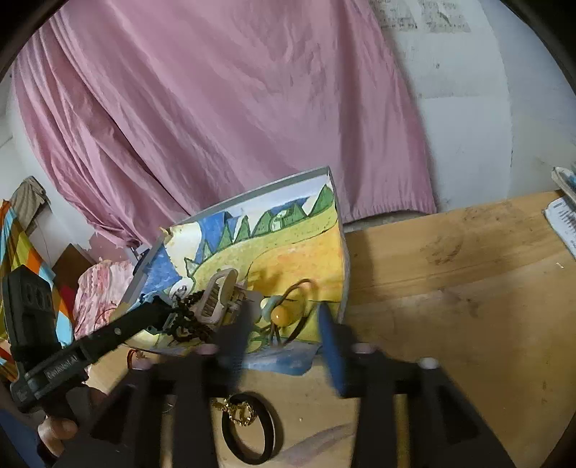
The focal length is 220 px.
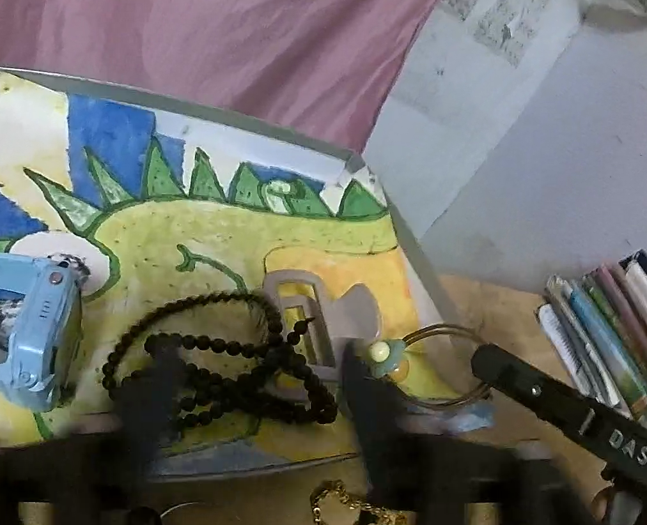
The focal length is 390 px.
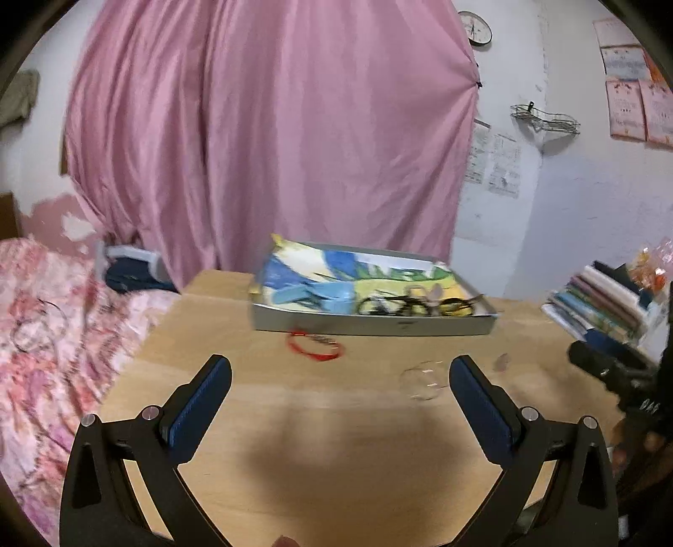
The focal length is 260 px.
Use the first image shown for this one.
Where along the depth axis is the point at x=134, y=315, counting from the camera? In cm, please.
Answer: 13.9
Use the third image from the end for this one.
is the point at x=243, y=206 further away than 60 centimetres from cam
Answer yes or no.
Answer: No
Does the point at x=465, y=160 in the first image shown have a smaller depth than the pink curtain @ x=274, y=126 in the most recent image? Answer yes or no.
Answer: Yes
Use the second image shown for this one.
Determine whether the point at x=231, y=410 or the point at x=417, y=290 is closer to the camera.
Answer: point at x=231, y=410
